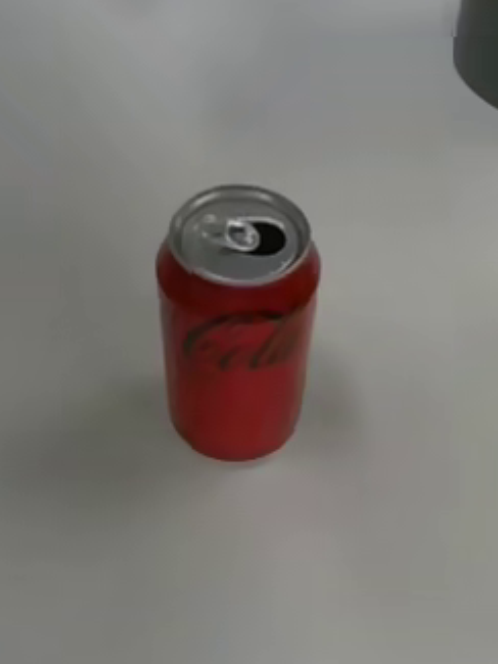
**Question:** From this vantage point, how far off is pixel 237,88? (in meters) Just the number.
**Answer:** 0.594

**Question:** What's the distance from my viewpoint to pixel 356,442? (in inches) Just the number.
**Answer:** 15.7

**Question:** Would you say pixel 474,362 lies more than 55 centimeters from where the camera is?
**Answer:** No.

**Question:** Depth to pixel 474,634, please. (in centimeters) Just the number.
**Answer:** 33.5

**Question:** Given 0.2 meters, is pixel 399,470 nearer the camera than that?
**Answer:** No.

